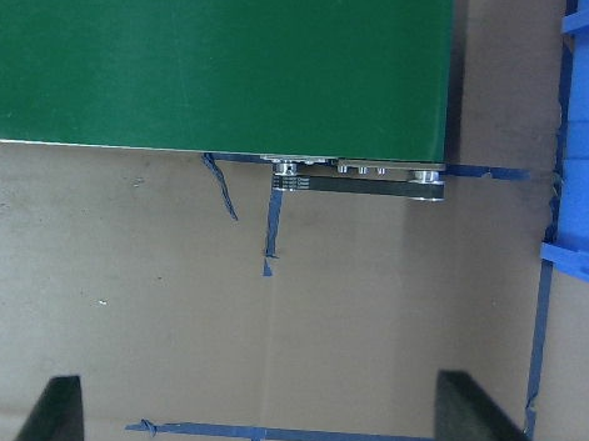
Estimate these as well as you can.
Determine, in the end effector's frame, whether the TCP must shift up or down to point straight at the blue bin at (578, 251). down
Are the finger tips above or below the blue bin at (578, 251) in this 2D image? below
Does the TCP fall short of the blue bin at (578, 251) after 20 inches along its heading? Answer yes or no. no
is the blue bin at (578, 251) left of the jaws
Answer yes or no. no
